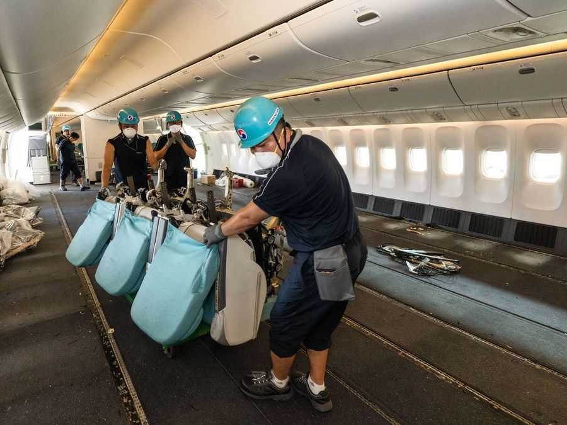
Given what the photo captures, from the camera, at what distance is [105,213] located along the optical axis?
13.5 feet

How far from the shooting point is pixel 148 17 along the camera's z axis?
164 inches

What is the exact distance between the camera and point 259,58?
4200 mm

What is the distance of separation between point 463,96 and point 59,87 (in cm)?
645

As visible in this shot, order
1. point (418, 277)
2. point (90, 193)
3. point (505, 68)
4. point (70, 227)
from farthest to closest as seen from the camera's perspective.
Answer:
1. point (90, 193)
2. point (70, 227)
3. point (418, 277)
4. point (505, 68)

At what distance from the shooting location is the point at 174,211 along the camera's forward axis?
3750 millimetres

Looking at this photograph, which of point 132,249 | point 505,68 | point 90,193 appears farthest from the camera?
point 90,193

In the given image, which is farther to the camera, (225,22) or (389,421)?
(225,22)

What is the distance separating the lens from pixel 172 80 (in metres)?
6.10

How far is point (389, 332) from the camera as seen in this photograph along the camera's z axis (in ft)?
13.6

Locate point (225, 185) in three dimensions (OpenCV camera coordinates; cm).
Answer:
(-71, -33, 431)

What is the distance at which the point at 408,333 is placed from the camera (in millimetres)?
4151

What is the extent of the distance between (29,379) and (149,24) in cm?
413

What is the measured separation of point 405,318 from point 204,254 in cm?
288

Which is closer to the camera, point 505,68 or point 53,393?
point 53,393

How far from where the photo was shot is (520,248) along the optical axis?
301 inches

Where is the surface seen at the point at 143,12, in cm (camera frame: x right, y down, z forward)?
(-163, -234, 404)

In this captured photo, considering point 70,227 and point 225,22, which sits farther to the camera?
point 70,227

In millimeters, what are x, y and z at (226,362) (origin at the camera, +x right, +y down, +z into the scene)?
(-554, 1434, 3388)

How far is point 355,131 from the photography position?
10988 mm

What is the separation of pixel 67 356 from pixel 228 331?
1762 millimetres

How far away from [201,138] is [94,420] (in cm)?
1732

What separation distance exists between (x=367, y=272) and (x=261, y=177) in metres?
10.1
